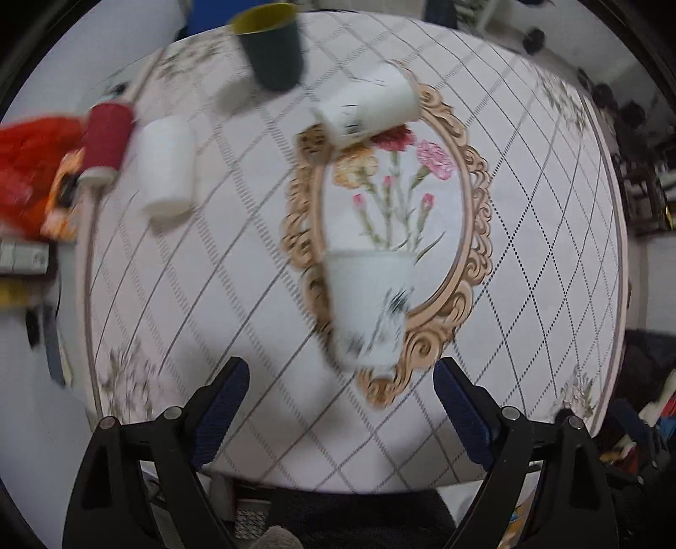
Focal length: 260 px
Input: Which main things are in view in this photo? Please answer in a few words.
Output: Cups, a patterned table, gripper fingers
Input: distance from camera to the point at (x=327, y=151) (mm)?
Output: 258 millimetres.
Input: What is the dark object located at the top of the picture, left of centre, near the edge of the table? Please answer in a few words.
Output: A dark green cup
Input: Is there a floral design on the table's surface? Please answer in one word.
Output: Yes
